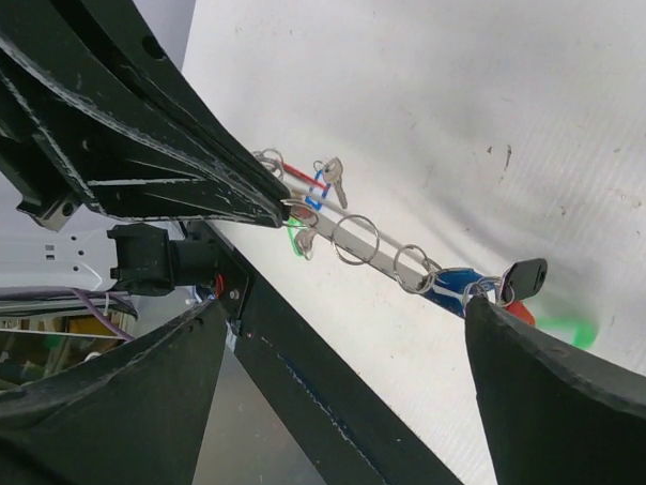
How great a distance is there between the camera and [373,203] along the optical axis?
42.0 cm

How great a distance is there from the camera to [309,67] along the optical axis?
1.636ft

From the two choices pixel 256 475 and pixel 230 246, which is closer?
pixel 256 475

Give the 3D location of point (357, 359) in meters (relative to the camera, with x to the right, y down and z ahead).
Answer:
(0.033, 0.110, 0.432)

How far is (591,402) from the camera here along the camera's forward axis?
69 mm

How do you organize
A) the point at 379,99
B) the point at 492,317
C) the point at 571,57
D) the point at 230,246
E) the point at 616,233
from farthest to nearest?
the point at 230,246, the point at 379,99, the point at 571,57, the point at 616,233, the point at 492,317

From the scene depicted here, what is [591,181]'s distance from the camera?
10.78 inches

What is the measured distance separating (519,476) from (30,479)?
9.3cm

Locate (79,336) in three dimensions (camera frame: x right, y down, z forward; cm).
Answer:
(-46.6, 18.1, 90.6)

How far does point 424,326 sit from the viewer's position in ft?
1.220

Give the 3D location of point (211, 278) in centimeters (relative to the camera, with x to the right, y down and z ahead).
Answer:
(-15.1, 5.0, 63.9)

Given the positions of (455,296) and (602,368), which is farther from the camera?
(455,296)

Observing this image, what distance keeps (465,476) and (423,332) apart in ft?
0.368

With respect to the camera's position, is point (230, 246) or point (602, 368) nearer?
point (602, 368)

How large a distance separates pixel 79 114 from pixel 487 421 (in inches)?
6.63

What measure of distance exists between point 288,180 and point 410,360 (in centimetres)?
24.4

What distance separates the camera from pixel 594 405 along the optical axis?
6.8 cm

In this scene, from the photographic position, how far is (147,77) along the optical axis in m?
0.169

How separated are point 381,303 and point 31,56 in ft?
1.050

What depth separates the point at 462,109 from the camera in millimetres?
348

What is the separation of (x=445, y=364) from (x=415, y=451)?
3.28 inches

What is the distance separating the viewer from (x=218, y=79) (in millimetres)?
660

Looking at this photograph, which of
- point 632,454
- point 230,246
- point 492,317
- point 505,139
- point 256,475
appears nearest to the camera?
point 632,454
